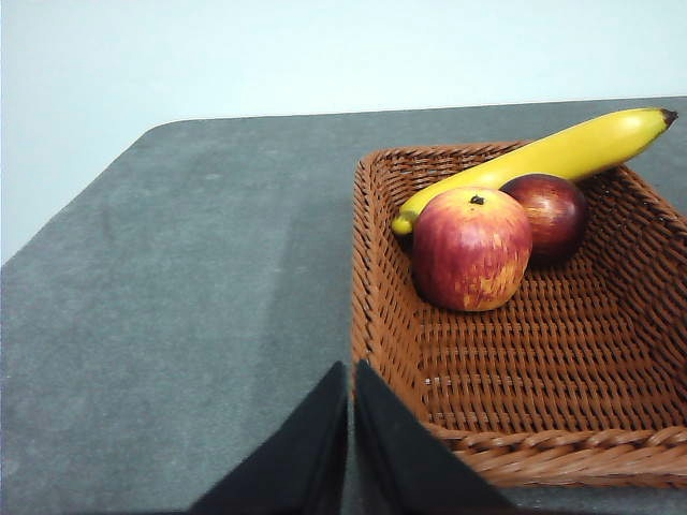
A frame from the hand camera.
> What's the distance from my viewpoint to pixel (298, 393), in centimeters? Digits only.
26.7
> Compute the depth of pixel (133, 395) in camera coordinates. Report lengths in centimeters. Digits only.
27.2
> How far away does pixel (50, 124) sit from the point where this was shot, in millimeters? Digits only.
702
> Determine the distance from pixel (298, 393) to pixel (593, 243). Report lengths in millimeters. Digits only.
236
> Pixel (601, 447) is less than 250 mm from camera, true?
yes
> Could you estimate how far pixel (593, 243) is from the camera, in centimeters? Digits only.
35.3
